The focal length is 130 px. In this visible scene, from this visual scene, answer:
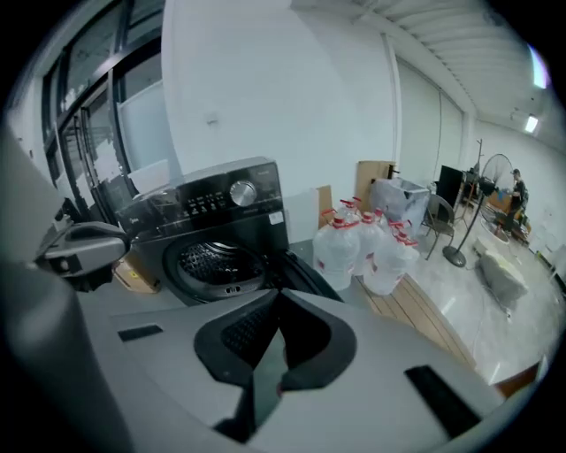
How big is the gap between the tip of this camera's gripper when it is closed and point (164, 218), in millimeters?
398

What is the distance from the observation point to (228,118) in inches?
34.65

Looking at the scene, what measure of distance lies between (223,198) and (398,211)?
1455 millimetres

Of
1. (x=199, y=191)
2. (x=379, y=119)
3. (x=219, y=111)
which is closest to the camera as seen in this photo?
(x=199, y=191)

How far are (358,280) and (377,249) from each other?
310mm

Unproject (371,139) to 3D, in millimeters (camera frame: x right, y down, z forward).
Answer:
(972, -934, 1152)

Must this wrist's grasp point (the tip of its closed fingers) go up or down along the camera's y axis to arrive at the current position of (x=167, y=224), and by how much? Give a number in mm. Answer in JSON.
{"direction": "up", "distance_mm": 54}

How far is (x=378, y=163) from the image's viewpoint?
126.4 centimetres

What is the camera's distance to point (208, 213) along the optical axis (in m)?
0.34

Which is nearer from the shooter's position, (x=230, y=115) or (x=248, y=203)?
(x=248, y=203)

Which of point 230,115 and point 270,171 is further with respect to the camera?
point 230,115

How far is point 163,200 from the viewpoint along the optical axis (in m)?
0.29

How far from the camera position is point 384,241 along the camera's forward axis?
756 mm

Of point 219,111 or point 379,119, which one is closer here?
point 219,111

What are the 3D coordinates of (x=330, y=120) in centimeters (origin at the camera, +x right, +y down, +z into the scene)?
(44.0, -96.8, 101.8)

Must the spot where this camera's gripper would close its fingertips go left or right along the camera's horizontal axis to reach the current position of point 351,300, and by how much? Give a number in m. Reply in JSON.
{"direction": "right", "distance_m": 0.464}

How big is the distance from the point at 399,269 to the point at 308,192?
2.915 ft

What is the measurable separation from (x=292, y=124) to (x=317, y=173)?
52.3 cm

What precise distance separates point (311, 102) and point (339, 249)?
1.24 metres

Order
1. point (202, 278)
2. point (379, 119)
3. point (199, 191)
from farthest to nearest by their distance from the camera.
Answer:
point (379, 119), point (202, 278), point (199, 191)

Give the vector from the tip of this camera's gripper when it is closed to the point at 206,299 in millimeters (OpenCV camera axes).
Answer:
(-372, 319, 451)

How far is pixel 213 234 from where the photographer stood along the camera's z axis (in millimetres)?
368

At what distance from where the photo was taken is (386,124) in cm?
107.5

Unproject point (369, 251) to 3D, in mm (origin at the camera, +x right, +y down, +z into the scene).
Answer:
(636, 200, 874)

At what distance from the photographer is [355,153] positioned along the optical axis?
121.0 cm

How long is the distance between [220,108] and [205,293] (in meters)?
1.32

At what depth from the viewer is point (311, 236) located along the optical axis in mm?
1352
